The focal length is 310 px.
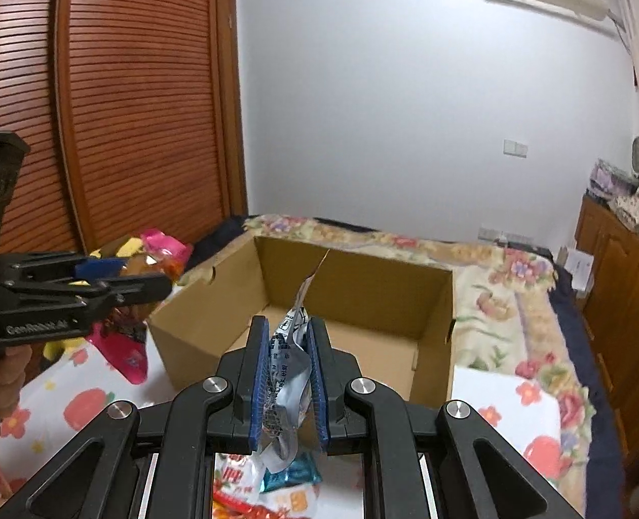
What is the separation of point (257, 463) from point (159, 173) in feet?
3.207

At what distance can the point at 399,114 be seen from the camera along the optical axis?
5.866 ft

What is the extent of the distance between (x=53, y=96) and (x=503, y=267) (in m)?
1.660

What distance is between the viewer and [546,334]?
78.3 centimetres

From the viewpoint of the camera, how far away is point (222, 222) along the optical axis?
1.344 m

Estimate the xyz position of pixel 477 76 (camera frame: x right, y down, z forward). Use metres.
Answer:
(1.001, -1.087, 1.492)

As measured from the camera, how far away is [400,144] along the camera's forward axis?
187.8 cm

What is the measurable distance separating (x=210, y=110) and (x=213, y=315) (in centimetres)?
103.6

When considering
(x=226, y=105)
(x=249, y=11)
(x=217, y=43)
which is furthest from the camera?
(x=249, y=11)

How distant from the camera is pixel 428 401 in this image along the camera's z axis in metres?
0.271

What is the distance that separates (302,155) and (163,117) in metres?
1.347

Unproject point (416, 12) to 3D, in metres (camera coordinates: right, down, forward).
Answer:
(0.656, -1.501, 1.412)

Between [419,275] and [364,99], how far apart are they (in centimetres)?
175.9

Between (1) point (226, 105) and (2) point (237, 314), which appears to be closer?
(2) point (237, 314)

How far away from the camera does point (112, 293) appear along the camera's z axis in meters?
0.145

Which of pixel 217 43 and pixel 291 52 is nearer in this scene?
pixel 217 43

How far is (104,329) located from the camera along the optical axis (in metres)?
0.191

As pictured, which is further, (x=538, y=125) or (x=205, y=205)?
(x=538, y=125)

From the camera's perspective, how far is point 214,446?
0.220 feet

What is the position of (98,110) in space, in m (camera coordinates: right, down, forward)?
(-0.618, -0.424, 0.645)

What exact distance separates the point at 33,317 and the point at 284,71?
223.1 cm

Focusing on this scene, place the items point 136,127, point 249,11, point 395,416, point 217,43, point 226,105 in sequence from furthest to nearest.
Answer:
point 249,11 > point 226,105 > point 217,43 > point 136,127 > point 395,416

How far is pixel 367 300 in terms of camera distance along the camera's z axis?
45.3 cm
